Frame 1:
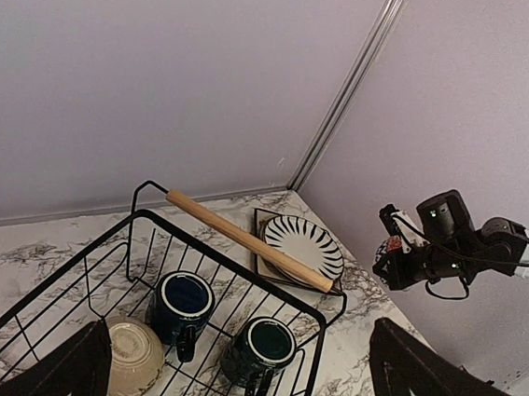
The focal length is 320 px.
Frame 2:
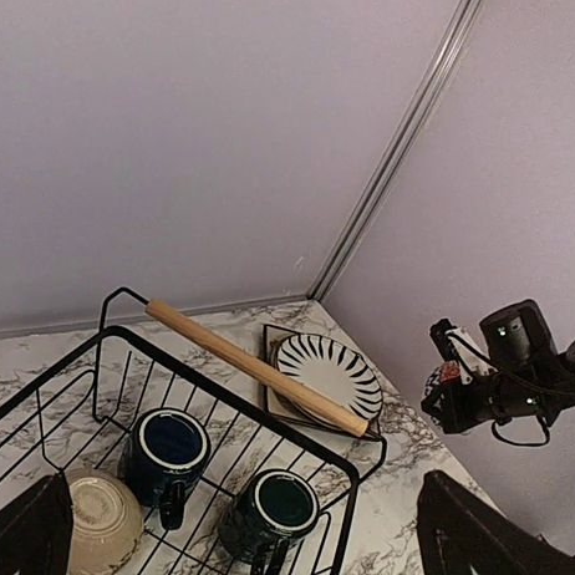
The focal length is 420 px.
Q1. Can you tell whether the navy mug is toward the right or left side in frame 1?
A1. left

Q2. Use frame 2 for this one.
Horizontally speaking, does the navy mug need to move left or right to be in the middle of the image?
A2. right

